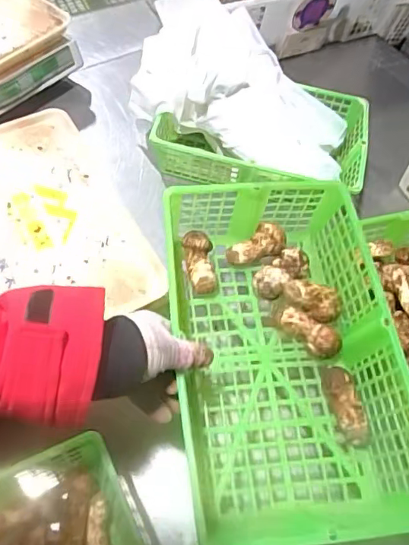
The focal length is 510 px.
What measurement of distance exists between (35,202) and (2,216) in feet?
0.141

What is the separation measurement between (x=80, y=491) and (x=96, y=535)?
0.043 metres

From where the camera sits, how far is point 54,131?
0.679m

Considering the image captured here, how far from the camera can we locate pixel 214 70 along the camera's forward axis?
742 millimetres

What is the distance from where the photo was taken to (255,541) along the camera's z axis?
1.427 feet

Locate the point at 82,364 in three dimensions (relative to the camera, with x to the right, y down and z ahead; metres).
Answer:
(-0.089, 0.065, 0.376)

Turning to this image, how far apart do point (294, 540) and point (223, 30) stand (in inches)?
25.56

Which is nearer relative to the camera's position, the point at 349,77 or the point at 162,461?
the point at 162,461

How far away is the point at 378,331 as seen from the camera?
0.541 metres

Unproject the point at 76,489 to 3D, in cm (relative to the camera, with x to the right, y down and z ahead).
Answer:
(-13.4, 22.1, 55.1)

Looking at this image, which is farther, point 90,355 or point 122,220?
point 122,220

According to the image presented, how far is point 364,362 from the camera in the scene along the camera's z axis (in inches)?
22.53

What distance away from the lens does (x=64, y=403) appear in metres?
0.378

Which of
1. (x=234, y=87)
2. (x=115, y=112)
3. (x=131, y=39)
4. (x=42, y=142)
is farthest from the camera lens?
(x=131, y=39)

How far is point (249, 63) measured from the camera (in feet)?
2.459

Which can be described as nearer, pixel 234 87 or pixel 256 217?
pixel 256 217

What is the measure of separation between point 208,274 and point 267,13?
0.548 m

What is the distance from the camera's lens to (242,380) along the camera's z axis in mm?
576

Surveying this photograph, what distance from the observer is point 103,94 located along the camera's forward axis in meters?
0.881

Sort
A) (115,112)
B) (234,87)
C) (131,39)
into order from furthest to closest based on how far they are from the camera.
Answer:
(131,39), (115,112), (234,87)

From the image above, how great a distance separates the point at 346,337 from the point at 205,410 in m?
0.173

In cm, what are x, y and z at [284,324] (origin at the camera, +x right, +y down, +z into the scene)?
(8.8, 5.6, 58.9)

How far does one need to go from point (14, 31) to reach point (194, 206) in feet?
1.545
